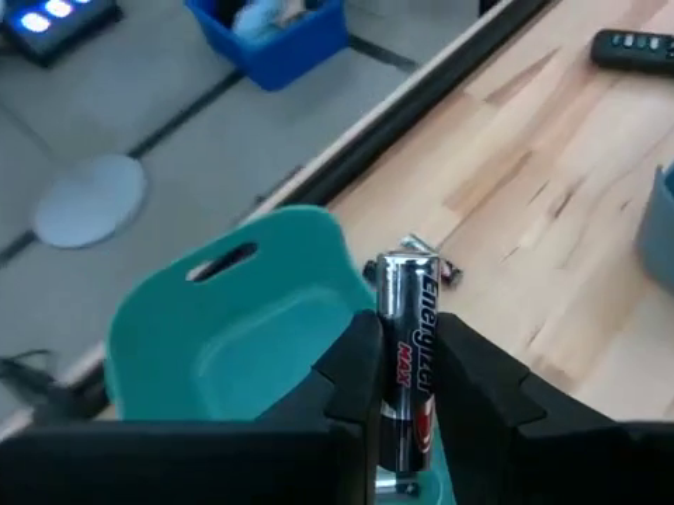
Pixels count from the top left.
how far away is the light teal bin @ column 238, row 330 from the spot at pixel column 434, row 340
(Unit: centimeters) 24.8 cm
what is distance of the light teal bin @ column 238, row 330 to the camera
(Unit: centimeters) 32.3 cm
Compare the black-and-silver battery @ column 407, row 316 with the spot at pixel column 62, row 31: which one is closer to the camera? the black-and-silver battery @ column 407, row 316
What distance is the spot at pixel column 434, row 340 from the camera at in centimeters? 9.4 cm
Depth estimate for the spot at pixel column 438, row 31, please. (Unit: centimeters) 178.8 cm
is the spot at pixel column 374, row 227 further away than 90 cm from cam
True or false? false
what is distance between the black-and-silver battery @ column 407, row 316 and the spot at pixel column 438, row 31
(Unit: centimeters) 195.3 cm
